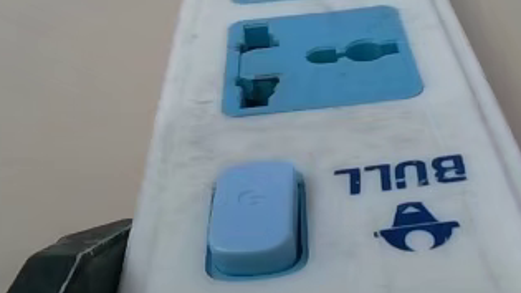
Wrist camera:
If this picture were projected onto a translucent screen, which side would the power strip be on for someone watching from behind it: left or right?
left

If the photo were rotated 180 degrees, would the power strip be to the left or right of the pale blue switch?
left

Would it be a mistake to say the pale blue switch is smaller than the power strip?
no

If held right in front of the wrist camera, which would block more of the view, the power strip or the pale blue switch?
the power strip

